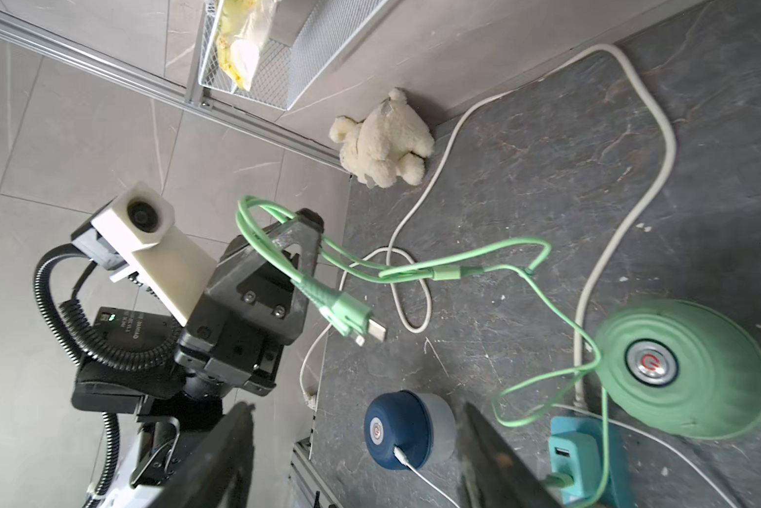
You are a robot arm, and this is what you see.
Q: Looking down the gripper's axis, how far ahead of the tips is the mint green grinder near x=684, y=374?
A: About 0.085 m along the axis.
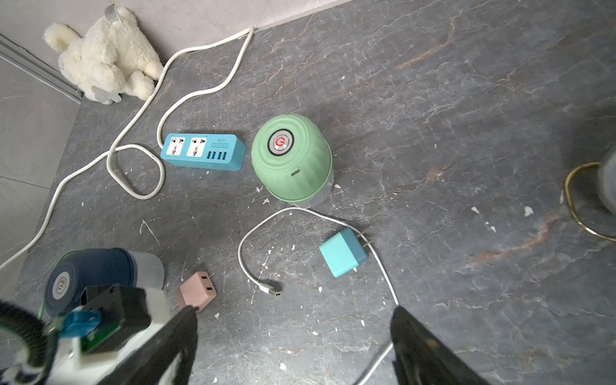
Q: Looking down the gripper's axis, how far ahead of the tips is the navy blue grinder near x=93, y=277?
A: About 0.138 m along the axis.
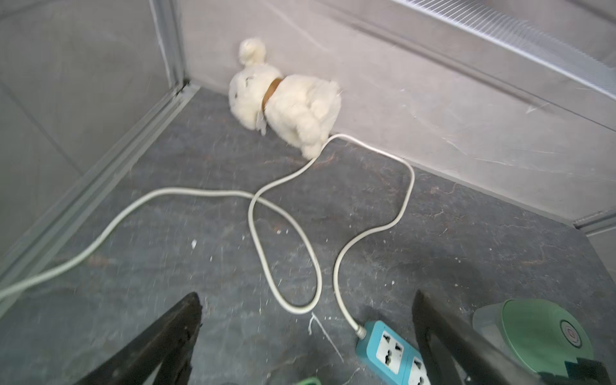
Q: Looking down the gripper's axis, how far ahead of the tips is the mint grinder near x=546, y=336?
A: About 0.105 m along the axis.
